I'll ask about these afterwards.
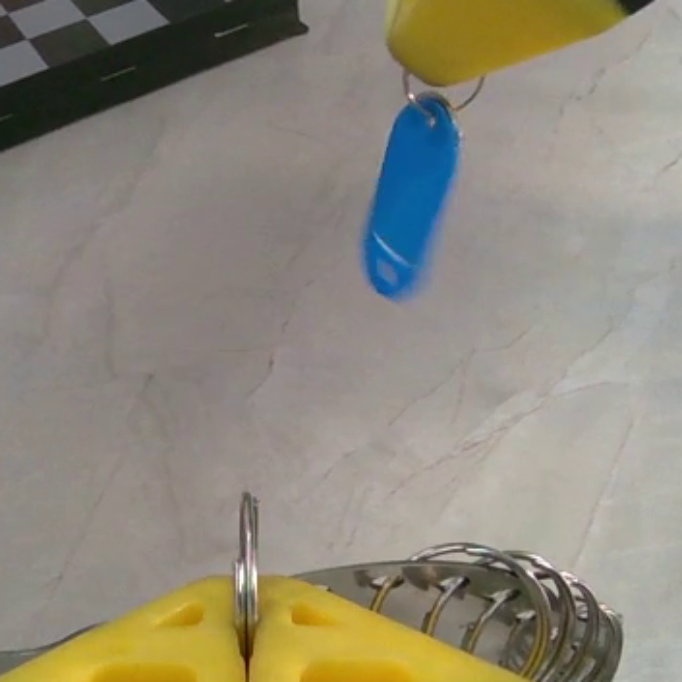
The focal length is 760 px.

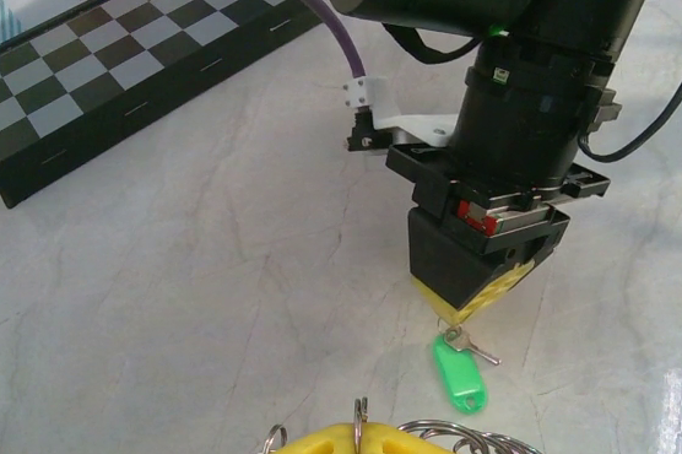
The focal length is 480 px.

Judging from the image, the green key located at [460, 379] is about 2 in long.
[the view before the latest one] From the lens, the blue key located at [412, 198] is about 7 in away.
